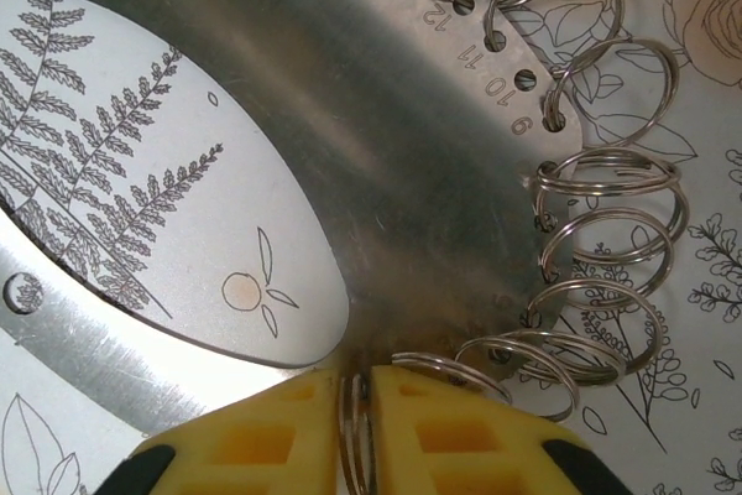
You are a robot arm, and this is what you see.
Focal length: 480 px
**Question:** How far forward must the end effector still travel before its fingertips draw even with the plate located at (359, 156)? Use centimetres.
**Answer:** about 2.5 centimetres

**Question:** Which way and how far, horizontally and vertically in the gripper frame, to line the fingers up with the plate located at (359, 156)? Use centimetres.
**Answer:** 0.1 centimetres right, then 3.9 centimetres up

